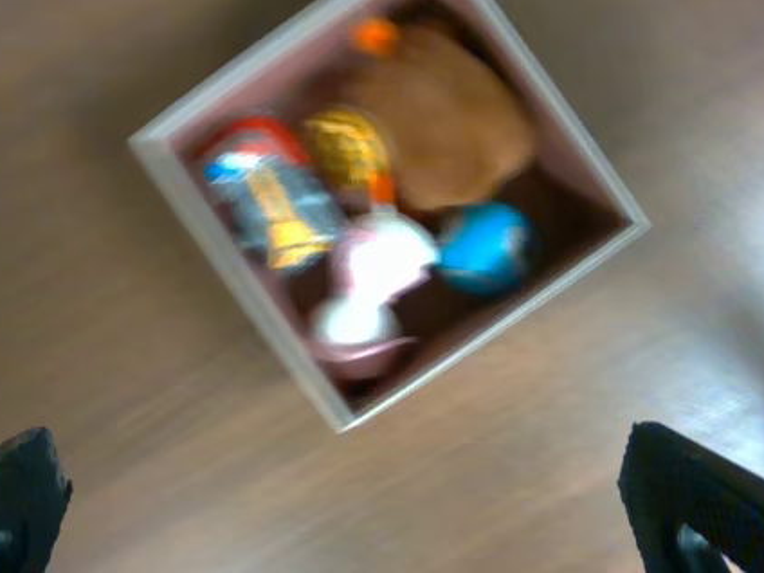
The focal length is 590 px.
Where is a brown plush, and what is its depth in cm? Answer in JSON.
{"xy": [445, 110], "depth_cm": 30.7}
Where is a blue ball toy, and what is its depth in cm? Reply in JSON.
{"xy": [485, 238], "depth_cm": 33.9}
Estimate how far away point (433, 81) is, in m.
0.313
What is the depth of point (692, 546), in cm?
8.2
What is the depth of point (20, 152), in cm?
40.5
